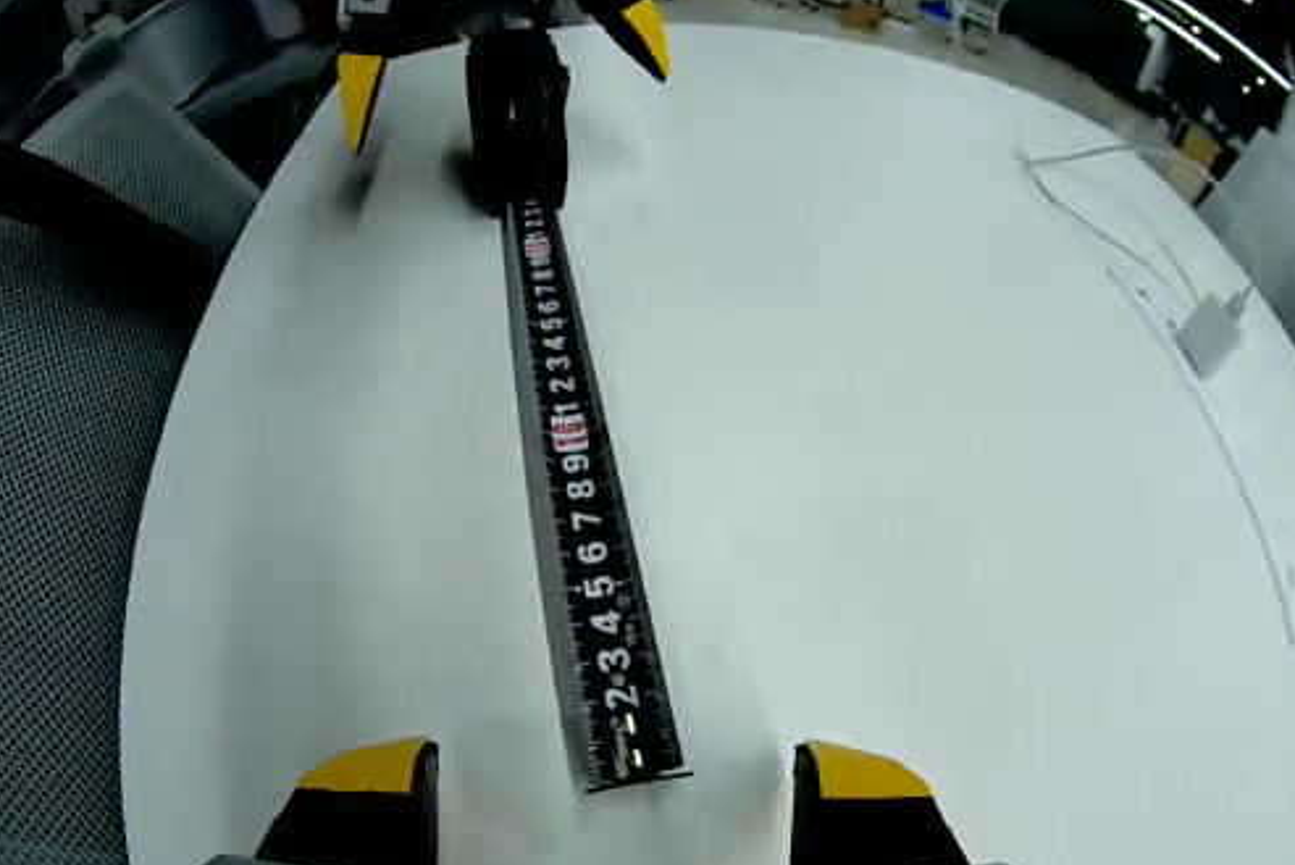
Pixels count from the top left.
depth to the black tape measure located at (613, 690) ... 13.4 centimetres
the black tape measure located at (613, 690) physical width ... 2.6 centimetres
